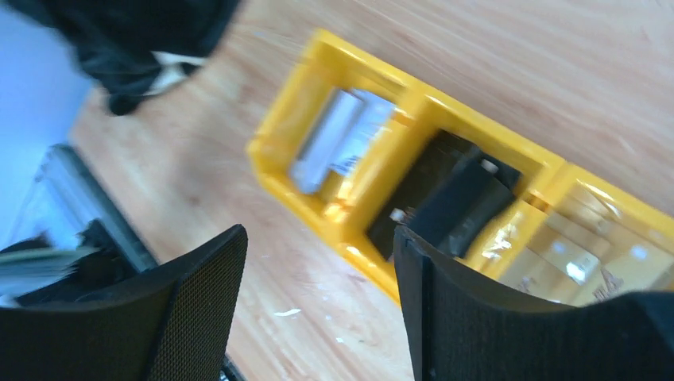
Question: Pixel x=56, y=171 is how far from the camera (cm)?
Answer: 65.0 centimetres

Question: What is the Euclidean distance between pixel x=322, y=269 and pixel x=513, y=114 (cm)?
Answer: 25.4 centimetres

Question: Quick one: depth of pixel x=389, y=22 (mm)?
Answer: 376 millimetres

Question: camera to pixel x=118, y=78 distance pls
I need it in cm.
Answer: 50.9 centimetres

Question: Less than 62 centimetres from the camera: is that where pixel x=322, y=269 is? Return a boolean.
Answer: true

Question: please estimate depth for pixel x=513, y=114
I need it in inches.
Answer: 12.5 inches

